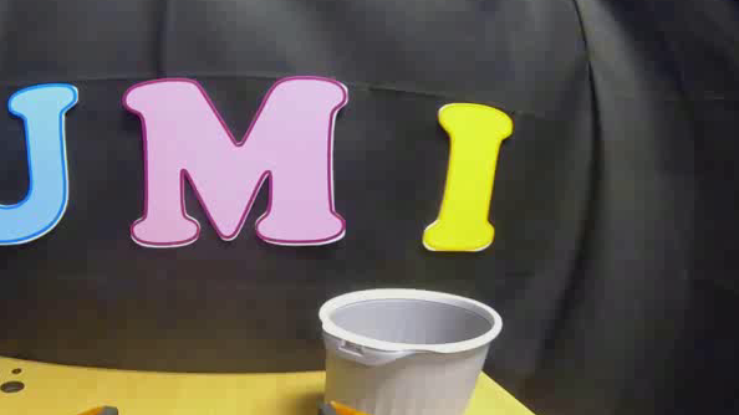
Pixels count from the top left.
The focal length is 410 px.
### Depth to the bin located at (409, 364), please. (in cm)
around 36.5 cm

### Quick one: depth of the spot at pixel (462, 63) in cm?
around 75.3 cm

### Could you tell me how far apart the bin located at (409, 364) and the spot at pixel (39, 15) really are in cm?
around 83.4 cm

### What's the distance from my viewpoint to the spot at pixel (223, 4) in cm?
around 57.7 cm

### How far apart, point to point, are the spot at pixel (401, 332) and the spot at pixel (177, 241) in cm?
around 39.2 cm

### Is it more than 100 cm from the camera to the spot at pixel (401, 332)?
no

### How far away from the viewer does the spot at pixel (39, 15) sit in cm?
around 44.8 cm

